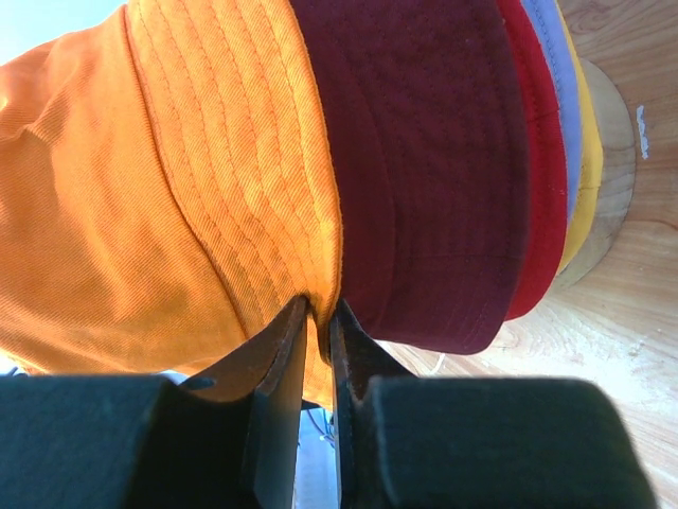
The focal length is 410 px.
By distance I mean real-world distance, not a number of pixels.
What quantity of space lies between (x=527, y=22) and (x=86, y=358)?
0.21 m

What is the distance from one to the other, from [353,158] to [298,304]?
0.06 meters

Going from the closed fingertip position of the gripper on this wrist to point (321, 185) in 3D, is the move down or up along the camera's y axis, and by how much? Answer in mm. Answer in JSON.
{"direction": "up", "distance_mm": 39}

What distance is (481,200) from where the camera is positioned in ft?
0.50

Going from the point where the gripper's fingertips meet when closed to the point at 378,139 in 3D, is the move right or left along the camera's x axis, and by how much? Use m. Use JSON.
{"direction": "right", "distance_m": 0.022}

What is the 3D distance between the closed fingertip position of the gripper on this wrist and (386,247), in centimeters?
3.4

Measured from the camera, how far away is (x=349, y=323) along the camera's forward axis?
11.2 centimetres

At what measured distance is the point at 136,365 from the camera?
0.525 ft

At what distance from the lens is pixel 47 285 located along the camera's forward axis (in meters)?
0.15

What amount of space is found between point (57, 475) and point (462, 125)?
0.15m

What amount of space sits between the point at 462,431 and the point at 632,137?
229mm

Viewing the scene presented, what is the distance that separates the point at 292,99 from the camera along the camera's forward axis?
0.12 metres

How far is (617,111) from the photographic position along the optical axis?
20.2cm

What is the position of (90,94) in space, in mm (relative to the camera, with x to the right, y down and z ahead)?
(-84, -54, 139)

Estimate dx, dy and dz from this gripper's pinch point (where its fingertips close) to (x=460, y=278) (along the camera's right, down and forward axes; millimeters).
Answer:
(56, -9, 15)

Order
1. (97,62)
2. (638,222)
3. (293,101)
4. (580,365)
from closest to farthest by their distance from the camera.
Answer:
(293,101) < (97,62) < (638,222) < (580,365)

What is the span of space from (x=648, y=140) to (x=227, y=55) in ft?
0.64

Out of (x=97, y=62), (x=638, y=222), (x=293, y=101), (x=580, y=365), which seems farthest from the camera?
(x=580, y=365)

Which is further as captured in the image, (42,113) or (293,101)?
(42,113)

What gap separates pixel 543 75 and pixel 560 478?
0.490 ft

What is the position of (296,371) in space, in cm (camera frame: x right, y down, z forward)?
(-1.1, 3.3, 11.4)

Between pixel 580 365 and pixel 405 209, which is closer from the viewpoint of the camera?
pixel 405 209

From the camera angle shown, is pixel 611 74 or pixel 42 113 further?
pixel 611 74

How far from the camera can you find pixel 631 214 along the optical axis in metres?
0.20

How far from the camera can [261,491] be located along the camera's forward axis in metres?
0.07

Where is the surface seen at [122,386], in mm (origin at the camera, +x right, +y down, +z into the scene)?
(-17, 11, 33)

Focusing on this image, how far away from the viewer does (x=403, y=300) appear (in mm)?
168
